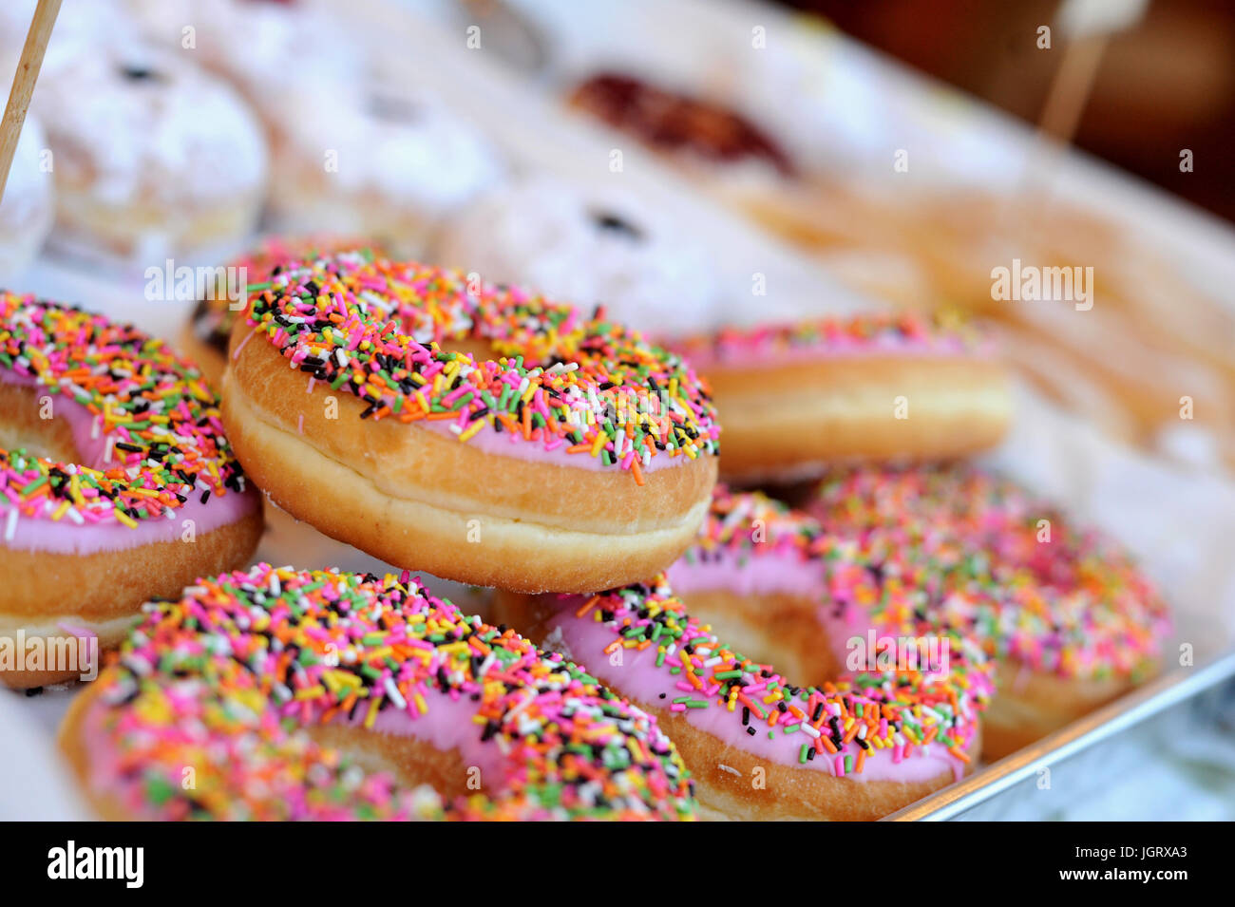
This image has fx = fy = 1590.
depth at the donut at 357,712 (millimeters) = 242
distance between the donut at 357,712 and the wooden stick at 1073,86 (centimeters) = 39
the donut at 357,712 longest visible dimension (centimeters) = 9
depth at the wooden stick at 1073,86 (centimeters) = 54
